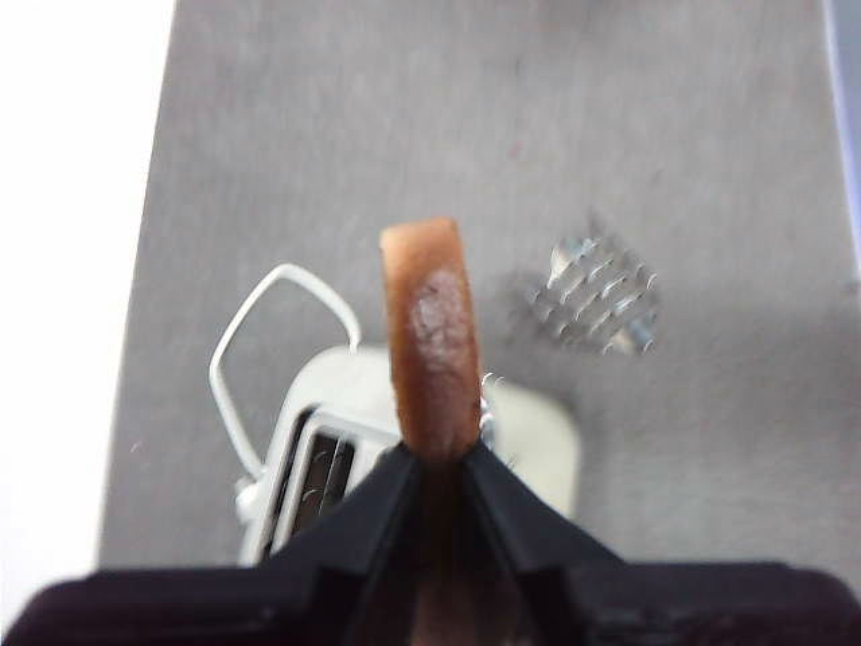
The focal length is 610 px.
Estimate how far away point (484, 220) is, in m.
0.561
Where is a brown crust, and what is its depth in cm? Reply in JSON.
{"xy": [428, 303], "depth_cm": 11.1}
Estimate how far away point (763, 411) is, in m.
0.422
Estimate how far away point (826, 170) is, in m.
0.435
